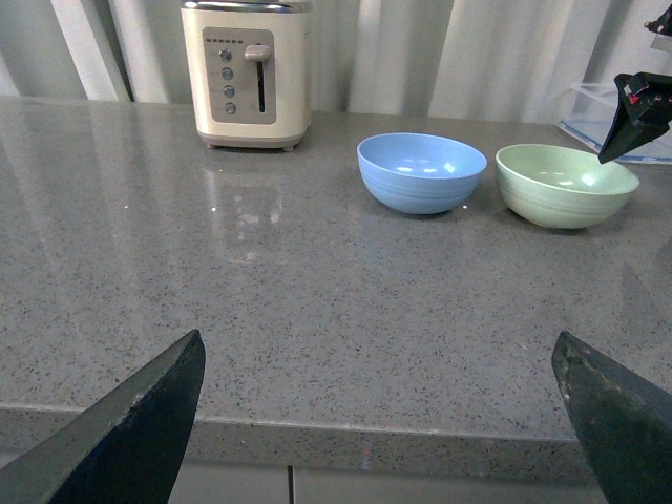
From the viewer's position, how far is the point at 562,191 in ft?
1.206

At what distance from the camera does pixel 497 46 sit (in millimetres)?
736

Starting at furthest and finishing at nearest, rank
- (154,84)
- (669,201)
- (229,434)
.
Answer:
(154,84) > (669,201) > (229,434)

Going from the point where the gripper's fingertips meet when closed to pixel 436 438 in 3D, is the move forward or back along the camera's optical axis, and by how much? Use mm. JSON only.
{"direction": "forward", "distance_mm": 121}

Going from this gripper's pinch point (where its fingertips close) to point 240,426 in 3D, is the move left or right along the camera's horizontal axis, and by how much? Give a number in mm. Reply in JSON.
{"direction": "left", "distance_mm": 60}

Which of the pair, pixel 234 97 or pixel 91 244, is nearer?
pixel 91 244

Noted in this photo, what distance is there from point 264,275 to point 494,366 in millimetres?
182

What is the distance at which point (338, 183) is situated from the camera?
0.504m

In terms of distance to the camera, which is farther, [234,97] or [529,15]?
[529,15]

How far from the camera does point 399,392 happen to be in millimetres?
243

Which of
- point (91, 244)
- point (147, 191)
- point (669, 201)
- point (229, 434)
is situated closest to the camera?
point (229, 434)

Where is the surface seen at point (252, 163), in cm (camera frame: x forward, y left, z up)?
(55.3, 11.0, 12.5)

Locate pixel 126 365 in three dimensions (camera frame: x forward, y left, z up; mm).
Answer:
(251, 126, -65)

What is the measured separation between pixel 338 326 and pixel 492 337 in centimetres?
10.6

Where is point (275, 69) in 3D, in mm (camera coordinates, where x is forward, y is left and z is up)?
(507, 73, 229)

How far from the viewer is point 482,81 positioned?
77.4 centimetres

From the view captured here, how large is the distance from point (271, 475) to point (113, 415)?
197mm

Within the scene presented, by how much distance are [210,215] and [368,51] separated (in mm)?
477

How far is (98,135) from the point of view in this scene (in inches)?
24.93

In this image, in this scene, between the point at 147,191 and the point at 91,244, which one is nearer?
the point at 91,244

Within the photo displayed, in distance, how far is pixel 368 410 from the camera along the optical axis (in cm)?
23.2

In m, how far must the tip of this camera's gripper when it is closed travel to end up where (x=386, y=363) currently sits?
0.167

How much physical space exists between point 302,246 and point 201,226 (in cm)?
10.6

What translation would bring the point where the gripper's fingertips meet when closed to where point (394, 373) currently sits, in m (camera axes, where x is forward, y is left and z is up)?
(0.154, -0.027, -0.049)

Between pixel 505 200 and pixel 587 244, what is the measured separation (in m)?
0.088

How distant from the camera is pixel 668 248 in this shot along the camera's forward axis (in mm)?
403

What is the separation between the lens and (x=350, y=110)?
2.644ft
